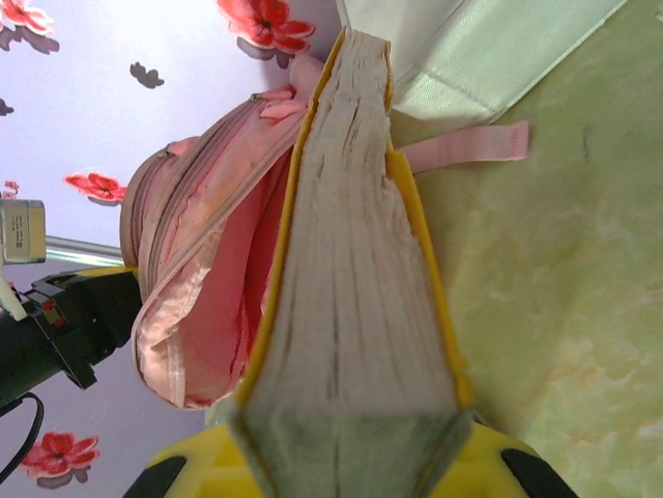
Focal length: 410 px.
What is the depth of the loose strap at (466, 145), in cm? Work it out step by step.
True size ≈ 2.6 cm
Edges: (464, 129), (469, 162)
Size in the image = √((469 - 464)² + (162 - 129)²) = 33 px
Distance = focal length × true size / size in the image = 410 × 2.6 / 33 = 32.3 cm
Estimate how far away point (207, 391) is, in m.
0.338
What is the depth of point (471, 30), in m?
0.234
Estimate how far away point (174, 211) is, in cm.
27.6
